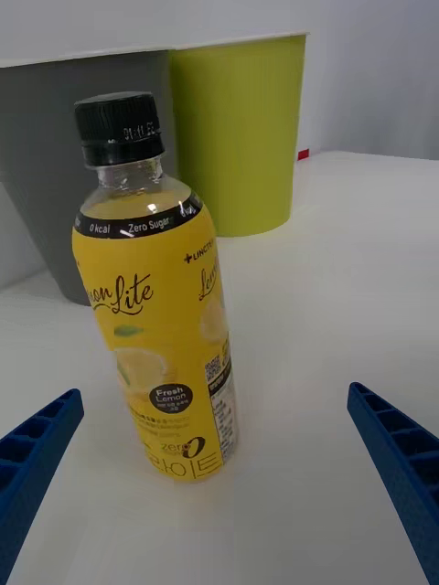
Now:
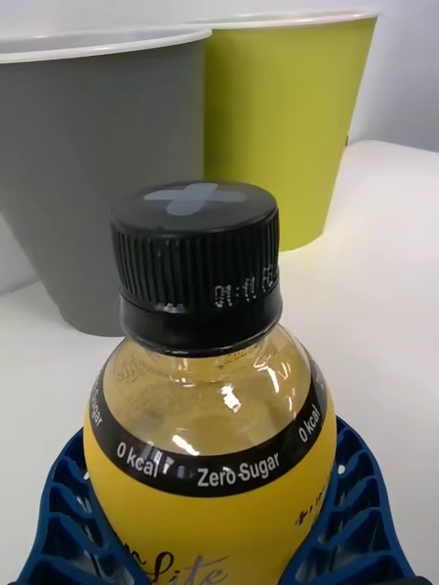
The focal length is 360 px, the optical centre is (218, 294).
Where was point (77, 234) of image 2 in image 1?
[77, 207]
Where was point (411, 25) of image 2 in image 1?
[350, 56]
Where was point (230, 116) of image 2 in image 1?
[198, 119]
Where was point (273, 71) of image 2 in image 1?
[227, 80]
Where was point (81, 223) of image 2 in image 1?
[80, 196]
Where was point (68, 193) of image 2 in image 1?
[69, 169]
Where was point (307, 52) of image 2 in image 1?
[253, 63]
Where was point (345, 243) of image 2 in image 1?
[308, 225]
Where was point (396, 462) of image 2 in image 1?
[349, 360]
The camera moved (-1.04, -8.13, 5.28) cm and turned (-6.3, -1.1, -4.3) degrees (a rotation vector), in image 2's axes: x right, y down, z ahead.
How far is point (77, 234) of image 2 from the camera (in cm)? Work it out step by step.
Match in image 1: (77, 207)
Lens distortion: small
With the camera's turn undone = (77, 207) rotated by (6.3, 1.1, 4.3) degrees = (89, 154)
Parallax in y = 154 − 234 = -80 px
Pixels from centre = 154 − 294 = -140 px
Depth = (focal length × move down − pixels from centre × move ahead) / parallax = (360 × (-8.13) − (-140) × 5.28) / (-80) = (-2926.8 − (-739.2)) / (-80) = -2187.6 / (-80) = 27.3 cm
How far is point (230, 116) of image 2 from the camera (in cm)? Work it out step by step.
Match in image 1: (198, 119)
Lens distortion: small
With the camera's turn undone = (198, 119) rotated by (6.3, 1.1, 4.3) degrees = (219, 66)
Parallax in y = 66 − 116 = -50 px
Pixels from centre = 66 − 294 = -228 px
Depth = (focal length × move down − pixels from centre × move ahead) / parallax = (360 × (-8.13) − (-228) × 5.28) / (-50) = (-2926.8 − (-1203.84)) / (-50) = -1722.96 / (-50) = 34.5 cm
